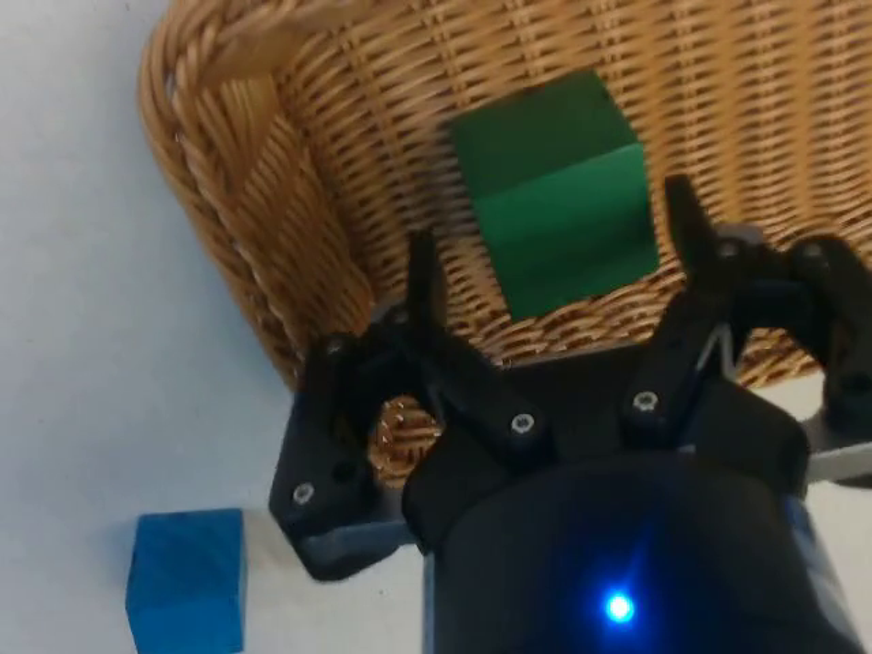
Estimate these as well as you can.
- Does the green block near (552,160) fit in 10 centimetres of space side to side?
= yes
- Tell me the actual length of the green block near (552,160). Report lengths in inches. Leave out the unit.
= 2.7
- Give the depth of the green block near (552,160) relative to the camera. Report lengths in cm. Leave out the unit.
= 23.4
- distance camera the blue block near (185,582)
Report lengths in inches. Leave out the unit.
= 14.7
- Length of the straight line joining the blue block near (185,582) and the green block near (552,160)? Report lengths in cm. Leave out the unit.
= 25.7
